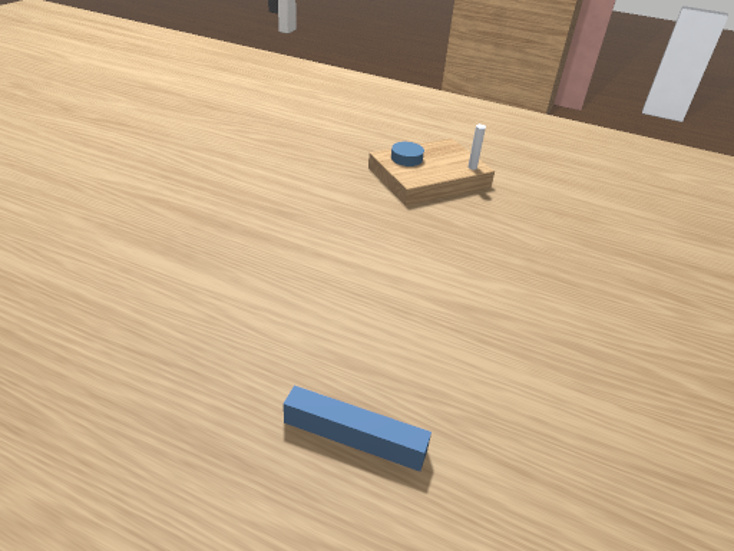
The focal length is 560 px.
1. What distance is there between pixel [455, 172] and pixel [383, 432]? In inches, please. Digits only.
9.8
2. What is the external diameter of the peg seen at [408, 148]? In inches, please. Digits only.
1.0
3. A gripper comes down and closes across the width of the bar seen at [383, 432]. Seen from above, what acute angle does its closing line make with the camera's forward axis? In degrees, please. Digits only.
20
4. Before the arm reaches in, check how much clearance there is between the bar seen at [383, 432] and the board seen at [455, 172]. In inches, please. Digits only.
7.8
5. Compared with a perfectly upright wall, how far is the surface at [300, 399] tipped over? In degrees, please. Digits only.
89
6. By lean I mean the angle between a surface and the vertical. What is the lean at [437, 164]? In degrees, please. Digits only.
90
